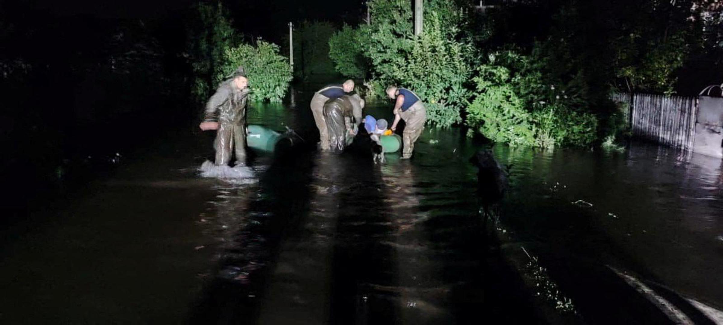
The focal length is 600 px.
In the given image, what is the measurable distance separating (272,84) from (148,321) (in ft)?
76.1

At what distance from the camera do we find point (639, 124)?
15.0 meters

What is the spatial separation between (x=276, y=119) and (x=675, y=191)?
535 inches

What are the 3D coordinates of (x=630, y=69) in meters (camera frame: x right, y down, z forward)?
(7.00, -2.42, 15.68)

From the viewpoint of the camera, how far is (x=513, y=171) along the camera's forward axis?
11.1 meters

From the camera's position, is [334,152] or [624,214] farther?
[334,152]

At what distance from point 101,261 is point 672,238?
6.40 meters

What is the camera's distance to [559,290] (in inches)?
219

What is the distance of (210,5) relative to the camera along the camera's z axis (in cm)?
2845

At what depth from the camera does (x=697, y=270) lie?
6094mm

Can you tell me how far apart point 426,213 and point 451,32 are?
409 inches

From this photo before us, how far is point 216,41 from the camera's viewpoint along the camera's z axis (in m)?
28.2

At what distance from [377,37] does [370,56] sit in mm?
1473

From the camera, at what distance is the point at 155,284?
18.3 ft

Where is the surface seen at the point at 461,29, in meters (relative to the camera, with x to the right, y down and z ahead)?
(2.82, -3.79, 17.09)

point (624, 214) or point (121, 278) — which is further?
point (624, 214)

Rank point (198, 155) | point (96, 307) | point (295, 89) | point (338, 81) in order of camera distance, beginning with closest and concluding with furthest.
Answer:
point (96, 307)
point (198, 155)
point (295, 89)
point (338, 81)

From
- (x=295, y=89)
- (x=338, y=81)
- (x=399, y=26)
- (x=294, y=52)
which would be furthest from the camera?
(x=294, y=52)

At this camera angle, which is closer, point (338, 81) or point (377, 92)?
point (377, 92)

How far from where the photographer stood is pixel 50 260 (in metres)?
6.17

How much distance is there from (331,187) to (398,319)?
4.95 m

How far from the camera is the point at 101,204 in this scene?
27.8 ft

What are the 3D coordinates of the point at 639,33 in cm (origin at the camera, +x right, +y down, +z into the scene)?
(716, -333, 1551)
